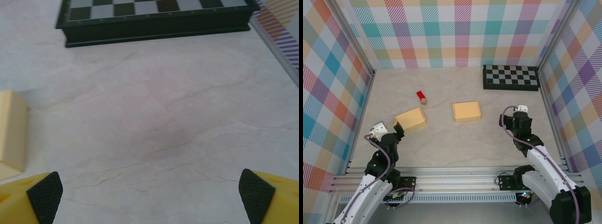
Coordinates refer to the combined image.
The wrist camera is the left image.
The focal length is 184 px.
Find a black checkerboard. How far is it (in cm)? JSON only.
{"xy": [153, 14], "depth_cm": 32.1}
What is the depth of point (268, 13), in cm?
41.1
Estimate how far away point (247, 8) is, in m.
0.32
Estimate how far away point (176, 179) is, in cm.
21.8
